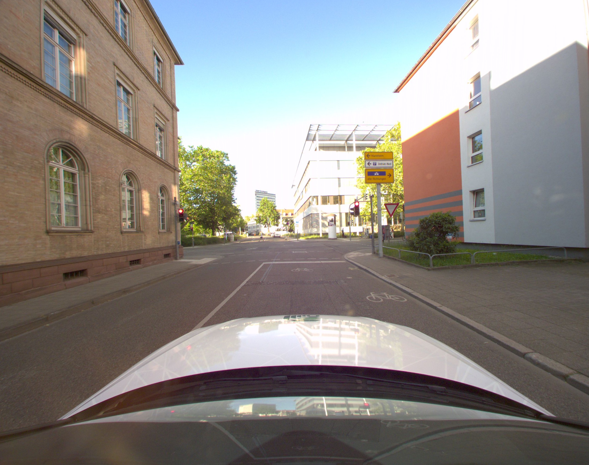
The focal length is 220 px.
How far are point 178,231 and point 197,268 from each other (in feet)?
16.6

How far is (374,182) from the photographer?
1115 centimetres

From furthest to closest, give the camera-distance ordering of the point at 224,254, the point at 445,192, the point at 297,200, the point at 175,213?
the point at 297,200
the point at 224,254
the point at 175,213
the point at 445,192

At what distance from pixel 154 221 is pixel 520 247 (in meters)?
17.4

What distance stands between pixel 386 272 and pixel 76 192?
1123cm

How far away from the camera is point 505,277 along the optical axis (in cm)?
594

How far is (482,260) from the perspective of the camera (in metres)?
7.77

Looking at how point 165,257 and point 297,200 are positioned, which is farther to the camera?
point 297,200

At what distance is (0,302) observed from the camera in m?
5.08

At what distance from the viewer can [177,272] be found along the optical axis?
959 cm

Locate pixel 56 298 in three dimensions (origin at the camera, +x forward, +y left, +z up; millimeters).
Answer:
(5785, 6348, -1747)

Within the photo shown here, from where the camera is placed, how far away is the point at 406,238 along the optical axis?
11660mm

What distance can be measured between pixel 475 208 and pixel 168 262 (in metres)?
16.9

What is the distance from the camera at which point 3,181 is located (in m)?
5.34

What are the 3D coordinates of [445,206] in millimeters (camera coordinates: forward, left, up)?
(13027, -8712, 1443)

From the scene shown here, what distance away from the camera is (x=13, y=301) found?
5335 millimetres

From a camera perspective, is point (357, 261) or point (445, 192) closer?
point (357, 261)

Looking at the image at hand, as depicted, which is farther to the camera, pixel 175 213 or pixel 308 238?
pixel 308 238

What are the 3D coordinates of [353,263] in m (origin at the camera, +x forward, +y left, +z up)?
(10.65, -2.67, -1.52)

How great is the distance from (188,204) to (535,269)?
34285mm

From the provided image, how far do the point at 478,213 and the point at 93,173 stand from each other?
1711 centimetres

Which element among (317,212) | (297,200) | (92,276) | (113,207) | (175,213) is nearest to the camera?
(92,276)

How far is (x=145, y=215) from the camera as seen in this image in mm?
11167
